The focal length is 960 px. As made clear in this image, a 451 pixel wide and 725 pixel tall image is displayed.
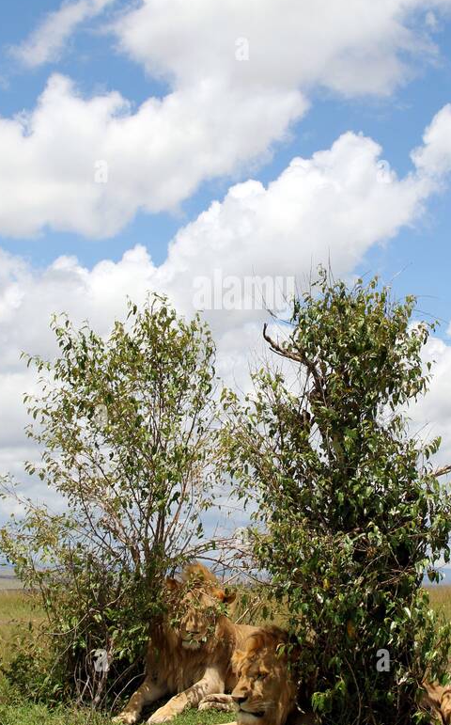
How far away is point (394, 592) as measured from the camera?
9.95 m

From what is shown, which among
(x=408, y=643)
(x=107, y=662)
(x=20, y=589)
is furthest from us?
(x=20, y=589)

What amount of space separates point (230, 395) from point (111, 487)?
6.98 ft

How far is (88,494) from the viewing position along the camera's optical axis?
12549 millimetres

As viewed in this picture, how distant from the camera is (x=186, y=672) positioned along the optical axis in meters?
12.1

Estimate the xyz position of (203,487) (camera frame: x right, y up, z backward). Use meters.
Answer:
(-0.28, -1.62, -12.51)

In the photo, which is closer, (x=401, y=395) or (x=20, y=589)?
(x=401, y=395)

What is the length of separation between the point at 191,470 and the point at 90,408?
5.19ft

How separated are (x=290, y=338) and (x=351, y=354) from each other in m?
0.75

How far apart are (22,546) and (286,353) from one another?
462cm

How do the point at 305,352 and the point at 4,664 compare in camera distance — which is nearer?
the point at 305,352

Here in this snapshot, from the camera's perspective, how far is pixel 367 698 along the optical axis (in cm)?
999

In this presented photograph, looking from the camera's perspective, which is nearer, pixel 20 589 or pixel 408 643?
pixel 408 643

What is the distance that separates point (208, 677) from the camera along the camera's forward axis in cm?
1180

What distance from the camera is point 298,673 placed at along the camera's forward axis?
10.4m

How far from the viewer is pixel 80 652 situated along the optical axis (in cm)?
1249

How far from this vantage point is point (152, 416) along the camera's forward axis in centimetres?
1278

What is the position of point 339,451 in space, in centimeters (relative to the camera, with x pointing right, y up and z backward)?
(124, -98, -1049)

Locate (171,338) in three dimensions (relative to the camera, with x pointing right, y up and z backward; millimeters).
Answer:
(-731, 311, -13075)

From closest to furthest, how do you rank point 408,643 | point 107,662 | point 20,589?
point 408,643 < point 107,662 < point 20,589

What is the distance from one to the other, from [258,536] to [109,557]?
8.15 feet

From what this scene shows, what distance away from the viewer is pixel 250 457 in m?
11.1

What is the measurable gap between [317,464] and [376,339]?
59.8 inches
